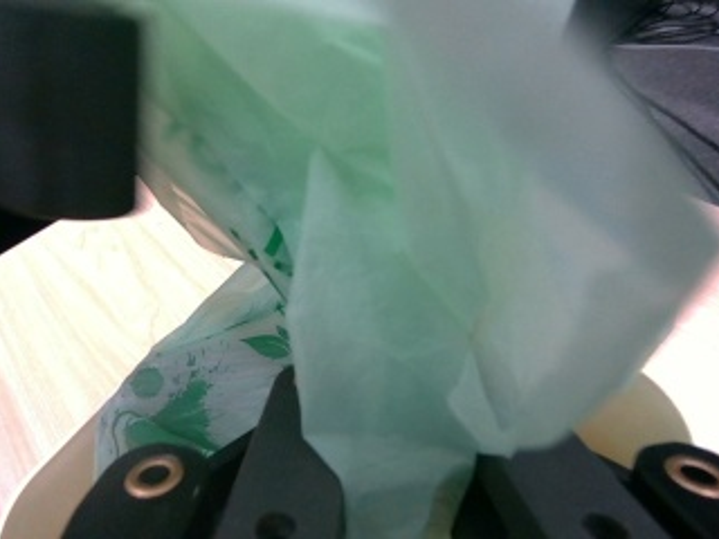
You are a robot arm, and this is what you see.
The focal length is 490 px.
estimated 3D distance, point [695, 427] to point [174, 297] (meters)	0.35
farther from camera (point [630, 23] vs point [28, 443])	point [630, 23]
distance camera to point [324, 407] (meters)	0.07
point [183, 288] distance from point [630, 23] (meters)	1.97
